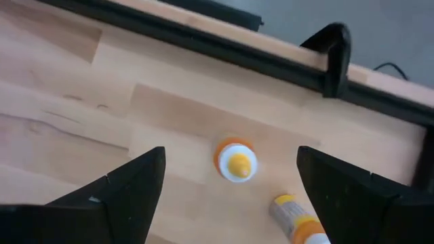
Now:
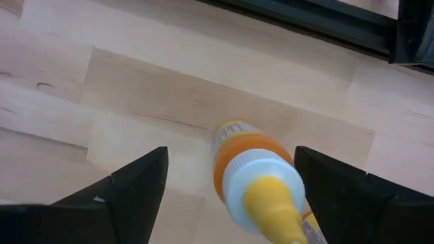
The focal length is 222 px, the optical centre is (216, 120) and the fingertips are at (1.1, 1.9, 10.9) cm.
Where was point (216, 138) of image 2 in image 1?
[214, 143]
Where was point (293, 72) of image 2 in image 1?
[263, 101]
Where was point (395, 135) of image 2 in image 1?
[334, 143]
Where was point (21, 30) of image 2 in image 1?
[91, 71]
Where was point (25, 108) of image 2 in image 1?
[89, 121]
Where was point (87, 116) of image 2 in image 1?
[129, 127]
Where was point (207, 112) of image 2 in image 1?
[208, 126]
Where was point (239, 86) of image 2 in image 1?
[229, 109]
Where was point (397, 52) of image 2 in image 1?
[325, 89]
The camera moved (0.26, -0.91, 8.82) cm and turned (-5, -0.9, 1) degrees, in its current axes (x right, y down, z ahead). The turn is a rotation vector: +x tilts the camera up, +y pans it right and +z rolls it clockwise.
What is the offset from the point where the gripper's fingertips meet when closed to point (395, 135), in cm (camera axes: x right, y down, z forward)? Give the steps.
Same point in image 1: (334, 143)
Lens distortion: small
With the camera's turn undone = (334, 143) rotated by (5, 0.9, -1) degrees = (338, 122)
Disparity in x = 338 - 395 = -57 px
Pixels from centre = 338 - 216 = 122 px
Depth = (focal length × move right - pixels from centre × move ahead) / disparity = (222 × 0.26 - 122 × 8.82) / (-57) = (57.72 - 1076.04) / (-57) = -1018.32 / (-57) = 17.9 cm
Right of the camera ≈ 14.7 cm
Down from the camera ≈ 1.2 cm
Offset = (right, down, depth) - fingertips = (14.7, 1.2, 17.9) - (1.1, 1.9, 10.9) = (13.6, -0.7, 7.0) cm
If I closed now, would that point be between the fingertips? no
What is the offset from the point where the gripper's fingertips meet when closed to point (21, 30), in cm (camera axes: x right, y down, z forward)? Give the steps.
Same point in image 1: (91, 71)
Lens distortion: small
With the camera's turn undone = (91, 71) rotated by (5, 0.9, -1) degrees = (92, 53)
Disparity in x = 92 - 21 = 71 px
Pixels from centre = 92 - 216 = -124 px
Depth = (focal length × move right - pixels from centre × move ahead) / disparity = (222 × 0.26 - (-124) × 8.82) / 71 = (57.72 - (-1093.68)) / 71 = 1151.4 / 71 = 16.2 cm
Right of the camera ≈ -14.4 cm
Down from the camera ≈ -6.7 cm
Offset = (right, down, depth) - fingertips = (-14.4, -6.7, 16.2) - (1.1, 1.9, 10.9) = (-15.5, -8.6, 5.3) cm
If I closed now, would that point be between the fingertips? no
